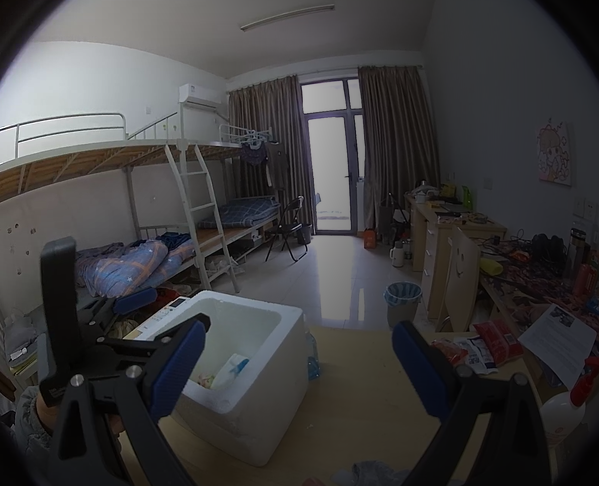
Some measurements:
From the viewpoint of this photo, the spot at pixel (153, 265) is 1.39 m away.
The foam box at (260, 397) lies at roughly 0.19 m from the camera.
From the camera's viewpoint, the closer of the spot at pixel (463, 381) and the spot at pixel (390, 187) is the spot at pixel (463, 381).
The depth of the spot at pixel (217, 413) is 0.15 m.
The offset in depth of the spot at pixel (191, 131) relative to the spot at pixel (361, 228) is -0.72 m.
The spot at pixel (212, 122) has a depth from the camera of 3.35 m.
